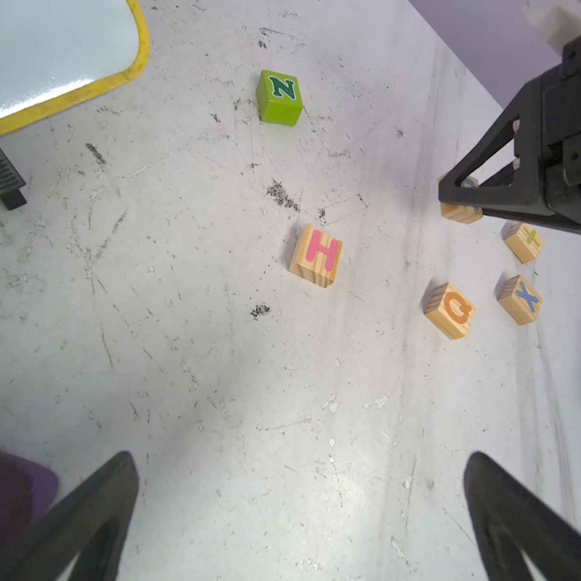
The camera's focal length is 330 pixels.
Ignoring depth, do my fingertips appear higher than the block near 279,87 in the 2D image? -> Nope.
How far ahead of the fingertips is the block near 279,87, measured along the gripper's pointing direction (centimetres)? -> Estimated 21.9 cm.
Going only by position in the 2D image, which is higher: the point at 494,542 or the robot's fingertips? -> The robot's fingertips are higher in the 2D image.
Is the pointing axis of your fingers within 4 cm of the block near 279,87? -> nope
